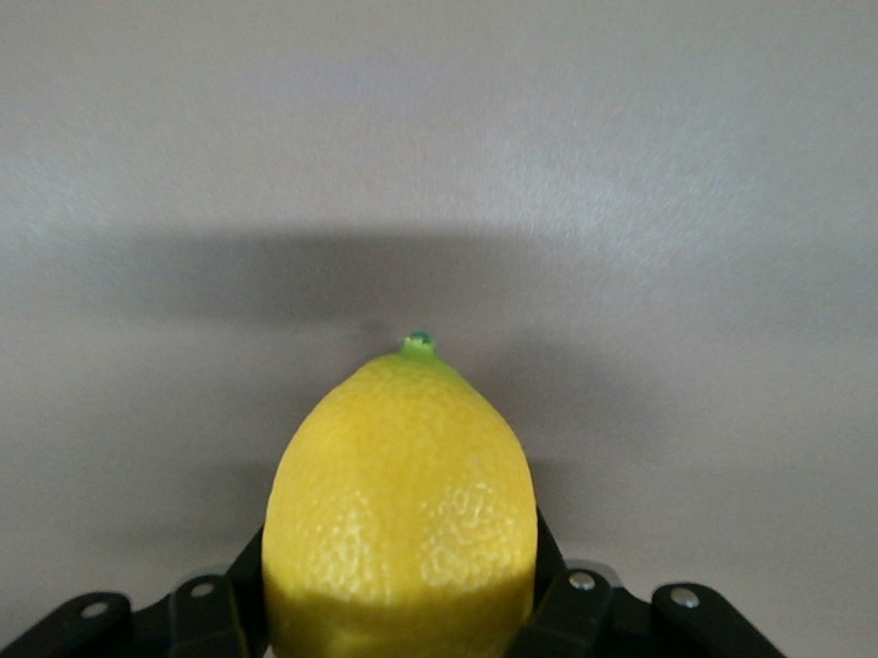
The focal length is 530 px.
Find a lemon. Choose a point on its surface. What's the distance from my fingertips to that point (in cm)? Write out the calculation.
Where the fingertips would meet: pixel (407, 524), depth: about 16.4 cm
Lemon: pixel (401, 531), depth: about 10.7 cm
Forward = object depth - fingertip depth = 10.7 - 16.4 = -5.7 cm
Right of the fingertips: about 0.2 cm
Down from the fingertips: about -1.9 cm
Total distance = sqrt(forward^2 + right^2 + down^2) = sqrt((-5.7)^2 + 0.2^2 + (-1.9)^2) = 6.0 cm
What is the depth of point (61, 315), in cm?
18.2
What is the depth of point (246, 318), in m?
0.179
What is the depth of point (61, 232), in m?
0.177
